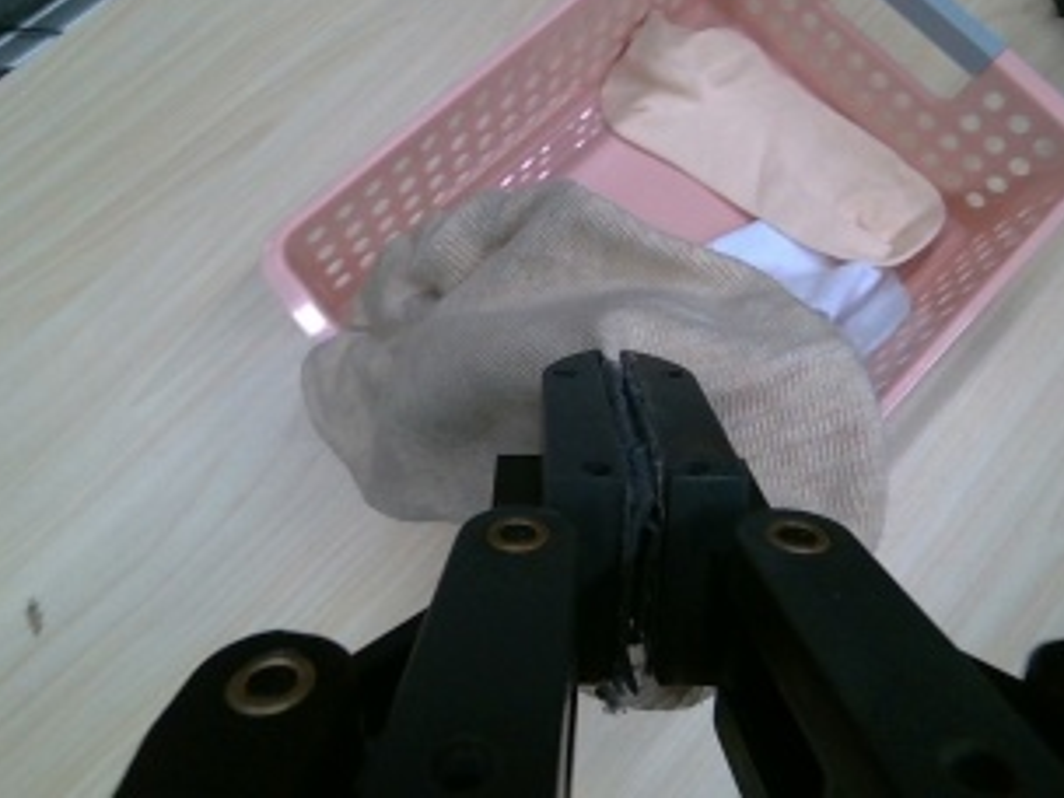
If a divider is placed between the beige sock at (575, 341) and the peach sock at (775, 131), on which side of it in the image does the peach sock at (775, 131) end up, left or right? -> right
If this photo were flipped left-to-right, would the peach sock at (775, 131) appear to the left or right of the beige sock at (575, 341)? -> left
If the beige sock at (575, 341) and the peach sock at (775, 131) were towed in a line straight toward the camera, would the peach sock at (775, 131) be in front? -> no
